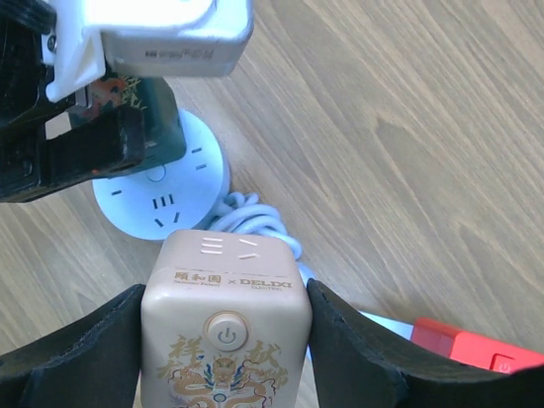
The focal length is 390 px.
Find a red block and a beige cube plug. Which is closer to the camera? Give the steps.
Red block: at (477, 352), depth ~ 22.0 cm
Beige cube plug: at (225, 332), depth ~ 12.3 cm
Depths: 12.3 < 22.0
Closer: beige cube plug
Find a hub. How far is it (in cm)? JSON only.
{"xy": [155, 193], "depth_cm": 28.2}
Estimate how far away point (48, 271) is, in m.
0.318
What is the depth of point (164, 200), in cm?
28.2
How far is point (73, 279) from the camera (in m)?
0.317
